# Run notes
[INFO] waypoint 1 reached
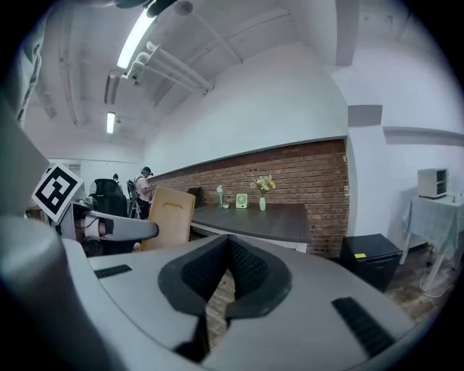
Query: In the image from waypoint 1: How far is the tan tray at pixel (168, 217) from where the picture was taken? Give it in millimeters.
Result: 180
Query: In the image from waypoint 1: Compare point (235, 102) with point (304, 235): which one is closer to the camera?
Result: point (304, 235)
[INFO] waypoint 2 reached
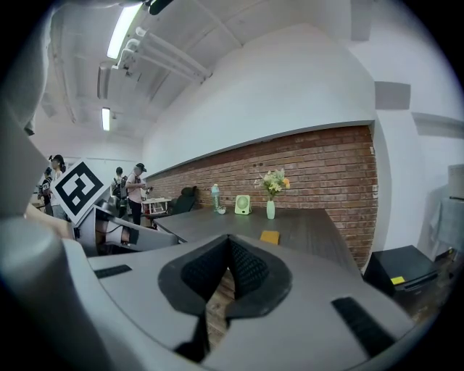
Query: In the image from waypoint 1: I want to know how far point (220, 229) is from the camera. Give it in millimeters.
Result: 700
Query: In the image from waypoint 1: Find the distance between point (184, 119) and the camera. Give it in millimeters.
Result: 2101
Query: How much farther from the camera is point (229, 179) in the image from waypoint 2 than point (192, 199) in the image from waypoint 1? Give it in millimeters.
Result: 1117
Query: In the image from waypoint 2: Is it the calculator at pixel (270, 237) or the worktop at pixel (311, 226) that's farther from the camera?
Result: worktop
